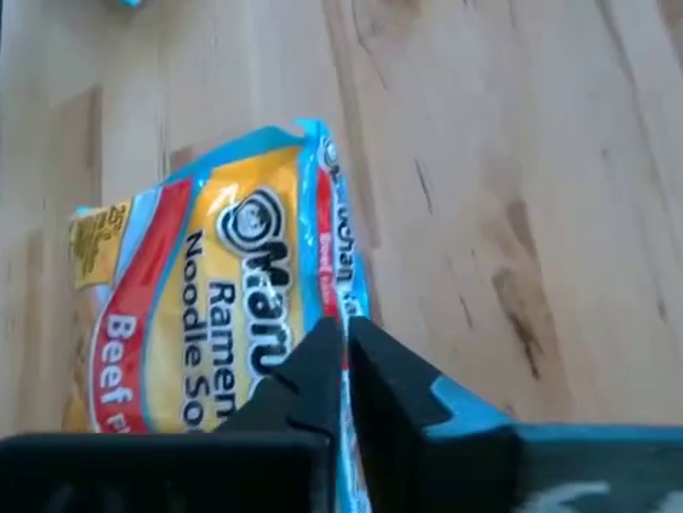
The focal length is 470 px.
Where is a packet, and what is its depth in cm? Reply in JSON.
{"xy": [219, 263], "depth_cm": 13.5}
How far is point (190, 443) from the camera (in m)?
0.04
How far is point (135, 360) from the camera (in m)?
0.14
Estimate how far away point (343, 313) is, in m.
0.13
